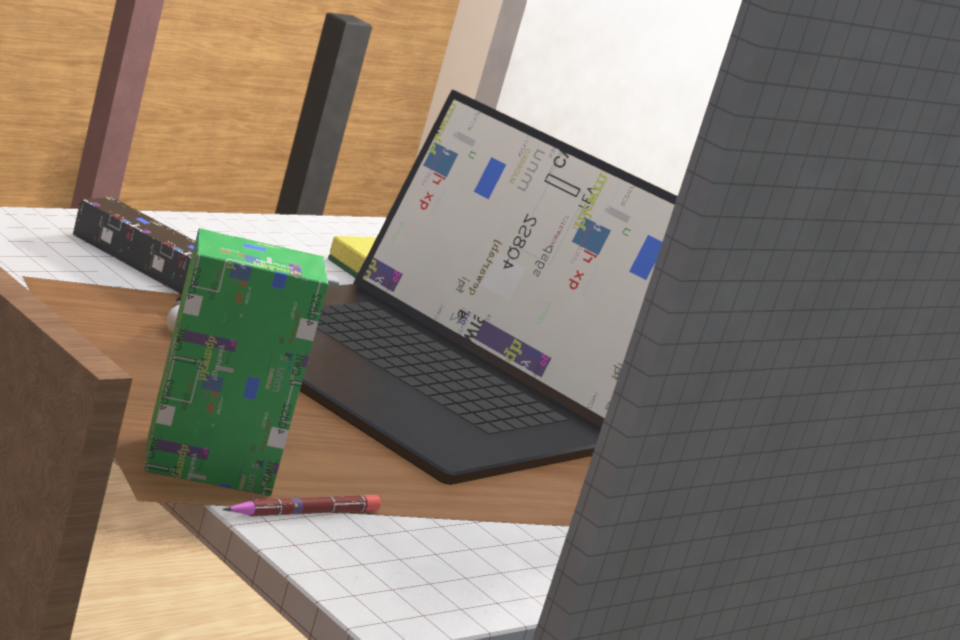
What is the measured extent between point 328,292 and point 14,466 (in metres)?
0.82

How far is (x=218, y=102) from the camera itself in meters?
4.91

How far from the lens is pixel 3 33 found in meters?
4.39

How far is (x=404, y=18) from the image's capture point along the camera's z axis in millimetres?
5233

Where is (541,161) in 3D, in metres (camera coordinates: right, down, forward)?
(0.059, -0.151, 1.779)

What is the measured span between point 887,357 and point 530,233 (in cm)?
63.5

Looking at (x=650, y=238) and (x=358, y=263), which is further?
(x=358, y=263)

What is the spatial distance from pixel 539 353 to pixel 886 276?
0.63 m

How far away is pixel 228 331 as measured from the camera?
1335 millimetres

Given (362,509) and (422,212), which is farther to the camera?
(422,212)

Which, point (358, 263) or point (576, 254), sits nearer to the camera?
point (576, 254)

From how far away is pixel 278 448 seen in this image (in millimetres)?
1372

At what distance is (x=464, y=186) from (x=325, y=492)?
0.49m

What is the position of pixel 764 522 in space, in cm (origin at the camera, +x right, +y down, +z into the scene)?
(17.8, 12.7, 116.6)

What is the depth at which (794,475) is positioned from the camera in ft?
3.82

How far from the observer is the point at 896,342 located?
117.8 centimetres

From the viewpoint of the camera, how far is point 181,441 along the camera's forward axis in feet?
4.46
